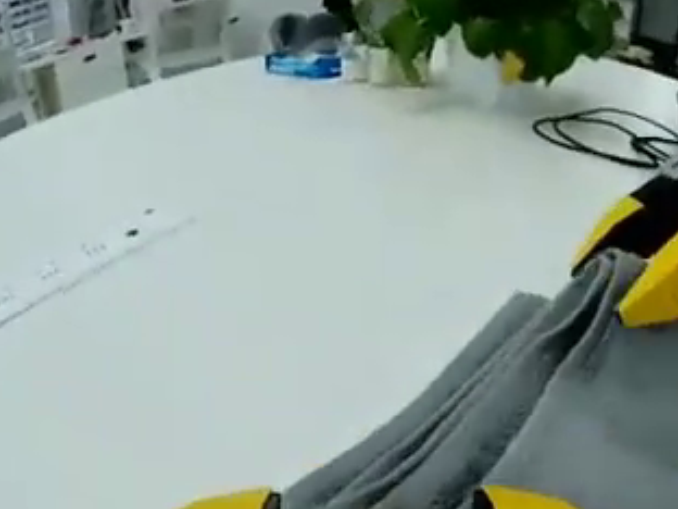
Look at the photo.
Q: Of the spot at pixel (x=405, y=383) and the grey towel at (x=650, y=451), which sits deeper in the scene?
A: The spot at pixel (x=405, y=383), I'd say.
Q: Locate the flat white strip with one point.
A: (x=42, y=288)
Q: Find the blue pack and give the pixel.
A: (x=298, y=66)
